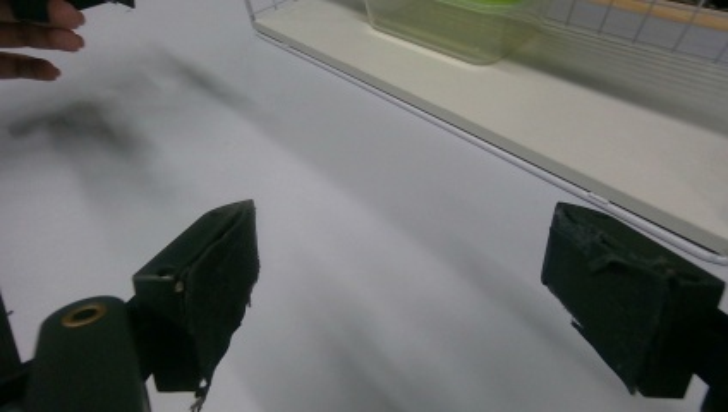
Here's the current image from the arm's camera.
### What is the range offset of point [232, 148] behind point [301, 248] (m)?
About 0.06 m.

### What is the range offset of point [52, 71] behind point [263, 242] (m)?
About 0.08 m.

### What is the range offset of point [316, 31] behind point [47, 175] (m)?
About 0.08 m.

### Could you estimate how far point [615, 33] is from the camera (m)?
About 0.31 m.

